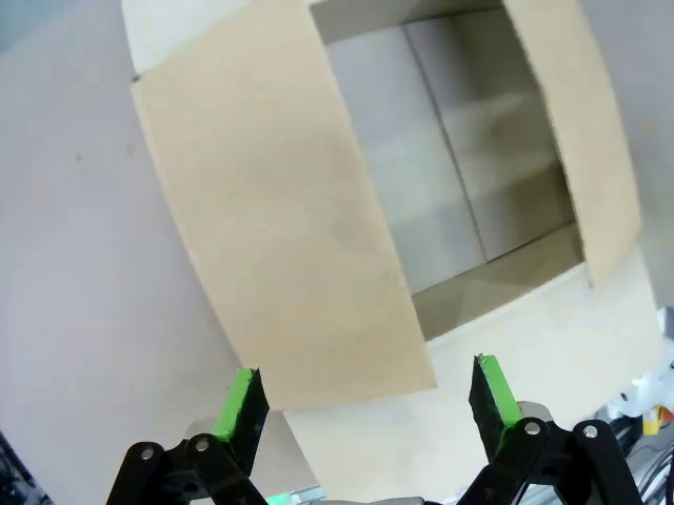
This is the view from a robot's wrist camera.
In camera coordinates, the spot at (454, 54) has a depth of 13 inches.
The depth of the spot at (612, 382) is 11 inches.
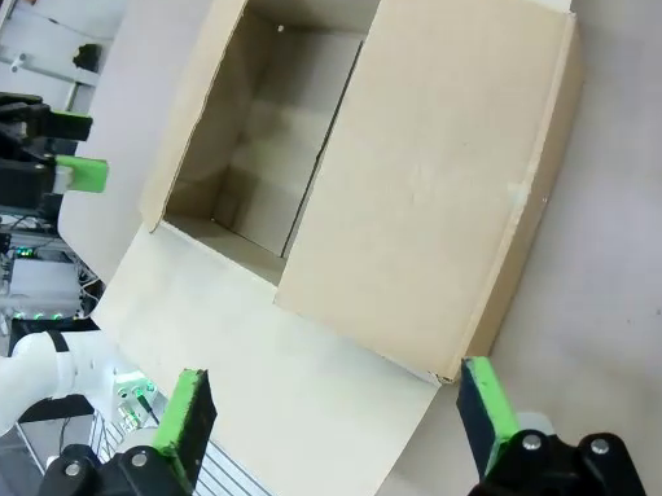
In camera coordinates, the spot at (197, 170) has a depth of 20 inches.
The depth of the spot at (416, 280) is 11 inches.
